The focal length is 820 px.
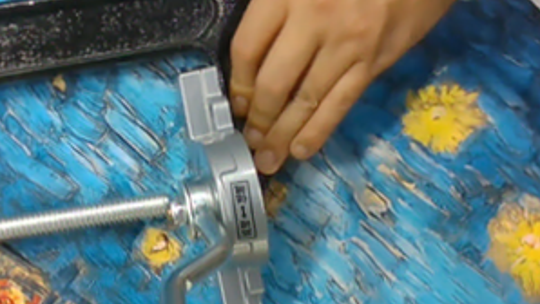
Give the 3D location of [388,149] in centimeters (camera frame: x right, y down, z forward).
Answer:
(7.3, -0.1, 51.5)

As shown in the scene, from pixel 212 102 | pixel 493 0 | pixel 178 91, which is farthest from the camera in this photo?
pixel 493 0

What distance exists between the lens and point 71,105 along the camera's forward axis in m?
0.48

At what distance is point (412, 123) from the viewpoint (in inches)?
20.35

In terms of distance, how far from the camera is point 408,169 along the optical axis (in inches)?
20.39

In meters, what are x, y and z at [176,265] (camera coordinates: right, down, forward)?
(-0.056, 0.068, 0.488)

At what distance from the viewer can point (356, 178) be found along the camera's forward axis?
51.0 cm

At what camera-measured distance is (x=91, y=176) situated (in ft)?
1.57

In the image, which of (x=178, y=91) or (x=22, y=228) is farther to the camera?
(x=178, y=91)

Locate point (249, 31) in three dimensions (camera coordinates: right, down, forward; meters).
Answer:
(-0.011, -0.063, 0.433)

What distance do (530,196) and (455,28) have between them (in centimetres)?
11.7

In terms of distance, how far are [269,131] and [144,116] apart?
79 millimetres

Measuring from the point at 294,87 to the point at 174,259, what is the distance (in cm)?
12.9

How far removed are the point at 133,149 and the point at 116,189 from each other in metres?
0.03

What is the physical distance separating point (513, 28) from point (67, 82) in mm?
275

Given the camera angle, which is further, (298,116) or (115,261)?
(115,261)

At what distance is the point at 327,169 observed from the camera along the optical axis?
1.659ft

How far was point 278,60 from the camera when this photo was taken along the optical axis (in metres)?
0.43

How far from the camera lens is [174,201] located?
45.9cm

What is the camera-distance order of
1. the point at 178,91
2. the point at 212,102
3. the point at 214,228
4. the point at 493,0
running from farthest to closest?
the point at 493,0
the point at 178,91
the point at 212,102
the point at 214,228

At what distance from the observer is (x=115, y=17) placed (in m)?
0.46

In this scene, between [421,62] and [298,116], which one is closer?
[298,116]

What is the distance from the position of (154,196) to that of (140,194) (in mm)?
29
